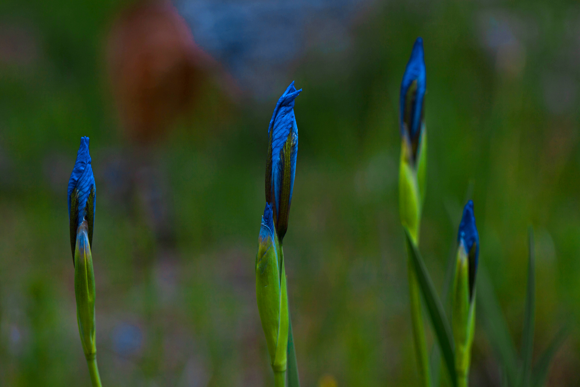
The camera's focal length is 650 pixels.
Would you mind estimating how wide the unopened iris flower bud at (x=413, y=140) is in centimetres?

~1.0 cm.

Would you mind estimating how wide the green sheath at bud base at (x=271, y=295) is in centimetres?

~1.0 cm.

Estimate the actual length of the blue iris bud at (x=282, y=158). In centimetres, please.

~5.5 cm.

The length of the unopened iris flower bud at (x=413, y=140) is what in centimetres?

~8.7 cm.

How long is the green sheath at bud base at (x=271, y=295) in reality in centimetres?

~5.8 cm.

